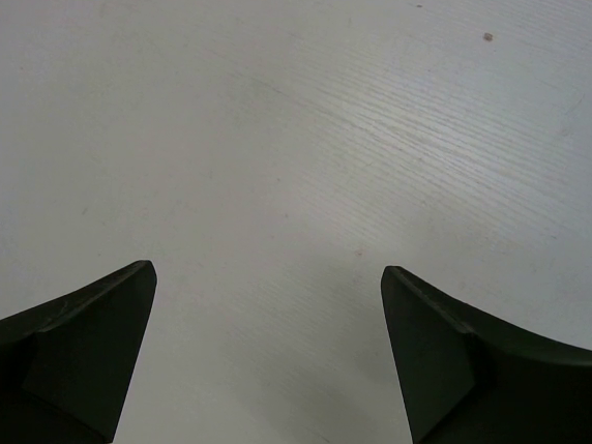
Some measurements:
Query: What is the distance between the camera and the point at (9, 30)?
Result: approximately 0.430 meters
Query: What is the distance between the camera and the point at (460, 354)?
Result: approximately 0.085 meters
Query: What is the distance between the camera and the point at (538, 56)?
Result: approximately 0.288 meters
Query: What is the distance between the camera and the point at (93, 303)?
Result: approximately 0.101 meters
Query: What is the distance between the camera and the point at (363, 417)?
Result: approximately 0.311 meters
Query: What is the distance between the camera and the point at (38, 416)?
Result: approximately 0.078 meters
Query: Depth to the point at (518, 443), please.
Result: approximately 0.068 meters
